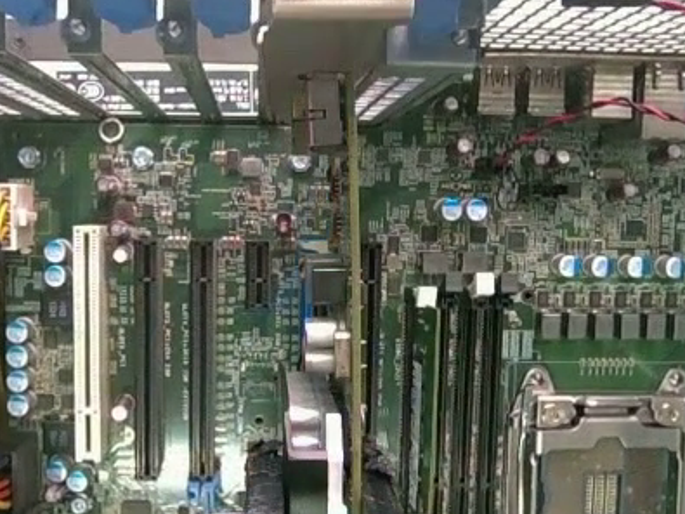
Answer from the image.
Q1. Between the spot near x=321, y=464 and the motherboard near x=181, y=292, what's closest to the camera?
A1. The spot near x=321, y=464.

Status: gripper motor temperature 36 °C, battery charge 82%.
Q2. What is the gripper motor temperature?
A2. The gripper motor temperature is 36 °C.

Q3. Estimate the camera's range to the spot at pixel x=606, y=362. In m, please.
A3. 0.274 m.

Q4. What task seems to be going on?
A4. Someone or a robot seems to be working on the inside of a computer.

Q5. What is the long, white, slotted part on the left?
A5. Slot

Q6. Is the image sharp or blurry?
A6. Blurry

